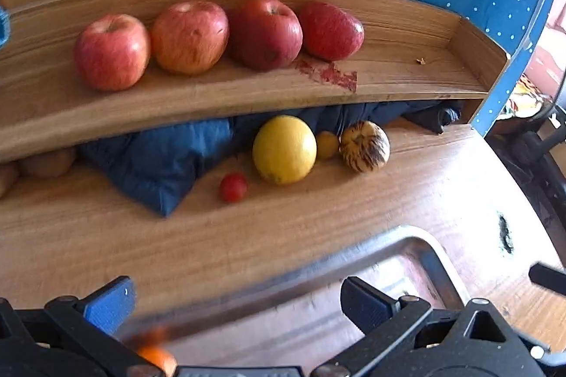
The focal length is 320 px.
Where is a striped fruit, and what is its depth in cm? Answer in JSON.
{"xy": [364, 148], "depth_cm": 27.4}
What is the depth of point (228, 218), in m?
0.262
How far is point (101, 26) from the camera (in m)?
0.203
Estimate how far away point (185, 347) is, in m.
0.199
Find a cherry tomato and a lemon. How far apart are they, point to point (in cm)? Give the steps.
Cherry tomato: at (234, 185), depth ≈ 26.1 cm
Lemon: at (284, 149), depth ≈ 25.4 cm
Gap in the image plane ≈ 4.9 cm
Depth gap = 26.1 − 25.4 = 0.7 cm
Total distance = √(gap in the image plane² + depth gap²) = √(4.9² + 0.7²) = 4.9 cm
